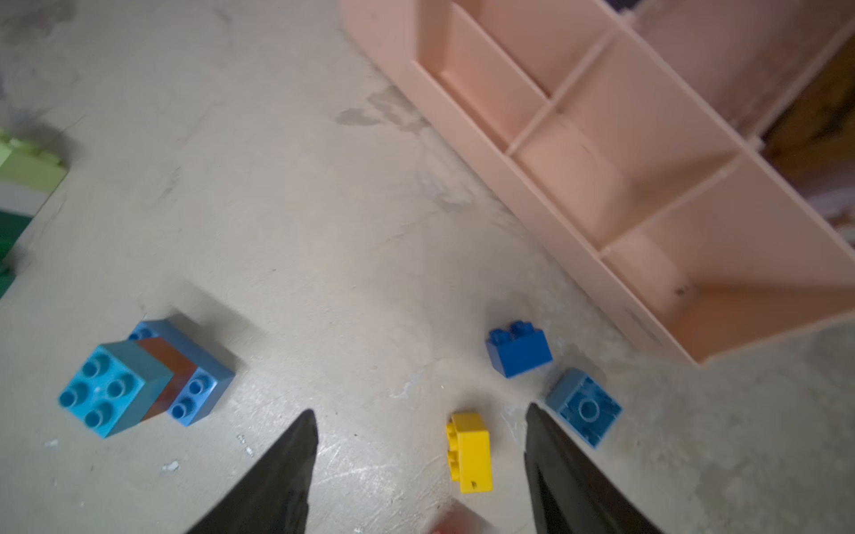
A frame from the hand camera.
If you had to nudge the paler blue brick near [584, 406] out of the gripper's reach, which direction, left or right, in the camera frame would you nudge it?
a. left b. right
b
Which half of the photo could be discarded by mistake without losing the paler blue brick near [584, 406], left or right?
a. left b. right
a
